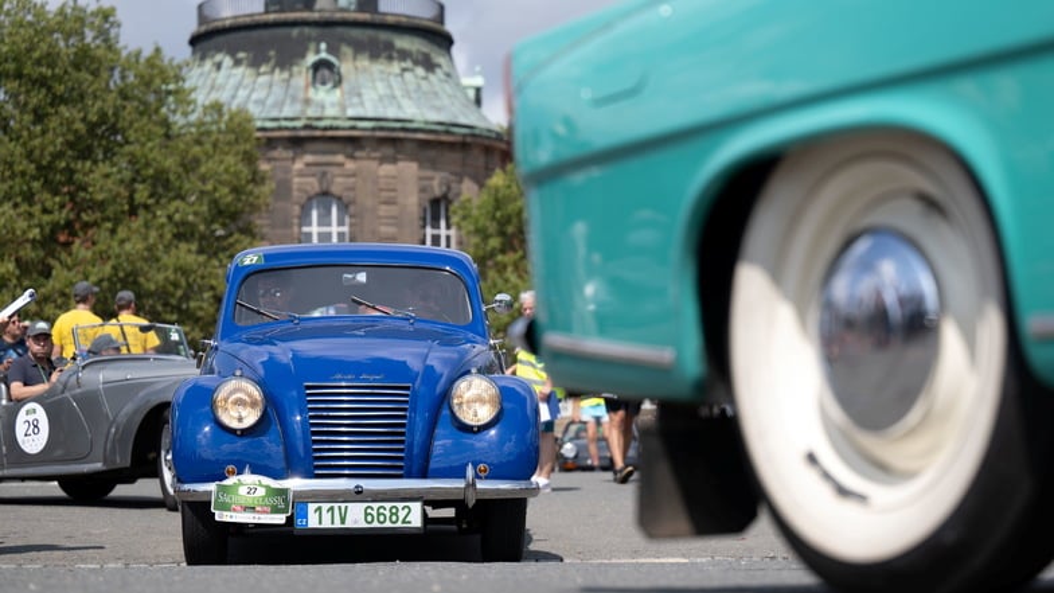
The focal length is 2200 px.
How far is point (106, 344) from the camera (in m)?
17.547
